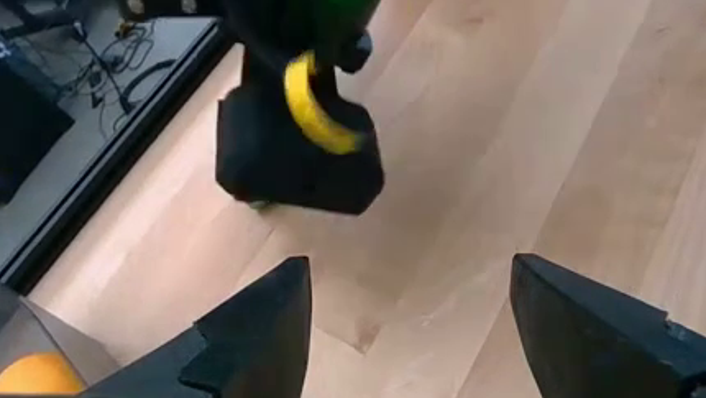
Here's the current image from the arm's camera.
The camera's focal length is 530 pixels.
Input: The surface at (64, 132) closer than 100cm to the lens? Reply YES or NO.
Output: NO
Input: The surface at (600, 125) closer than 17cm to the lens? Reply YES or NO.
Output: NO
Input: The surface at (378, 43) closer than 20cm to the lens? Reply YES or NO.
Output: NO
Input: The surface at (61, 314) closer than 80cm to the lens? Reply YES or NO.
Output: YES
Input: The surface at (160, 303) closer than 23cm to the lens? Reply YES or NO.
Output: NO
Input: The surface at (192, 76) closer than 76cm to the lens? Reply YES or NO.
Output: YES
